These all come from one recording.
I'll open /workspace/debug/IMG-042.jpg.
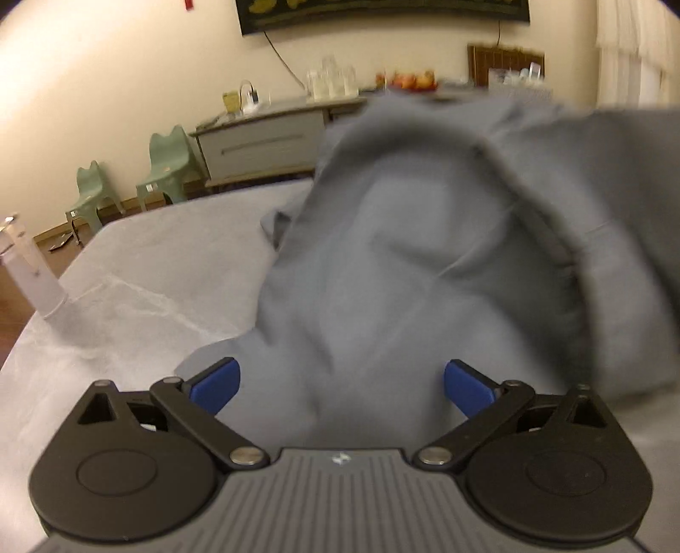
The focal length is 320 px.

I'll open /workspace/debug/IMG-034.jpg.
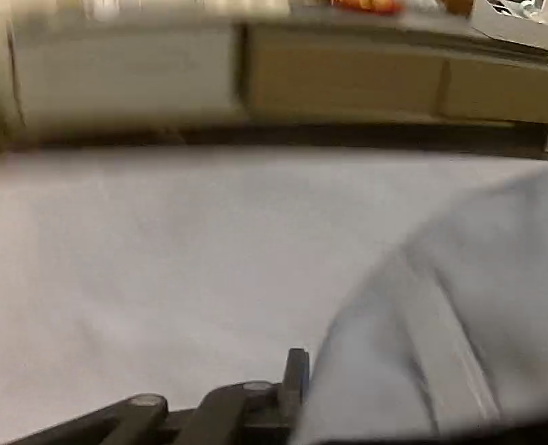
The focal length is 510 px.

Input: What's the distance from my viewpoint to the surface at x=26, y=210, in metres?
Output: 0.39
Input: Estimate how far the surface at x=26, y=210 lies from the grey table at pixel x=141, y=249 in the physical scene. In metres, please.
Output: 0.13
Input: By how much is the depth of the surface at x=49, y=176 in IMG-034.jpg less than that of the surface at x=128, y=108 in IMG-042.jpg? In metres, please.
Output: 0.92
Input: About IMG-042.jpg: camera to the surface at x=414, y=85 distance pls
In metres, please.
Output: 1.23
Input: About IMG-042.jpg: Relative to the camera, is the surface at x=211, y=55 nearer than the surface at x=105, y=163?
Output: yes
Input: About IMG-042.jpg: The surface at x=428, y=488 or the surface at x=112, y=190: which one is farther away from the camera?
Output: surface at x=112, y=190
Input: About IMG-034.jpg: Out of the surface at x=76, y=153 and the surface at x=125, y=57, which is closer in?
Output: surface at x=125, y=57
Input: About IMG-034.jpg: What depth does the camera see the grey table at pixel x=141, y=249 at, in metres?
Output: 0.35
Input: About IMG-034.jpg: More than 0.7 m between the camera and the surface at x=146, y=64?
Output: yes
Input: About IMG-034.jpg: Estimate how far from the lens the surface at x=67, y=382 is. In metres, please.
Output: 0.25
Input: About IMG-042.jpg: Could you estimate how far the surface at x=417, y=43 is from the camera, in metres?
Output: 1.16
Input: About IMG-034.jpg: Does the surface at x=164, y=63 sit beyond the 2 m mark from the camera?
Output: no
